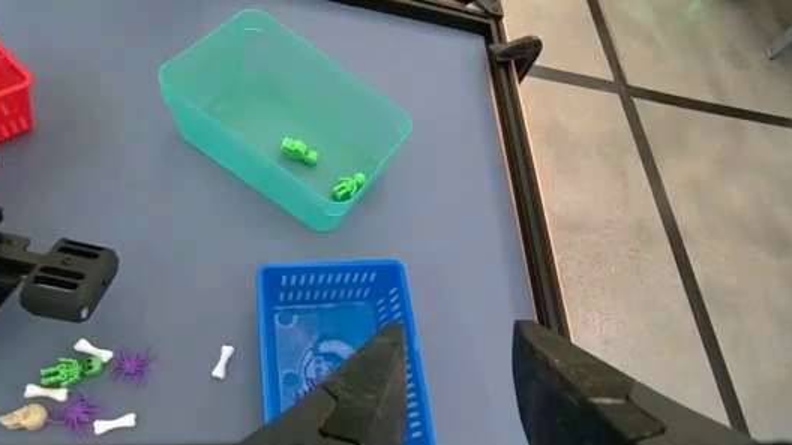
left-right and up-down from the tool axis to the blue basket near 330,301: 7.8cm to the left, then 11.6cm down
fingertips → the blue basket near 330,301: 31.3cm
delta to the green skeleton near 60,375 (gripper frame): 24.7cm to the left, then 12.7cm down, then 18.4cm forward
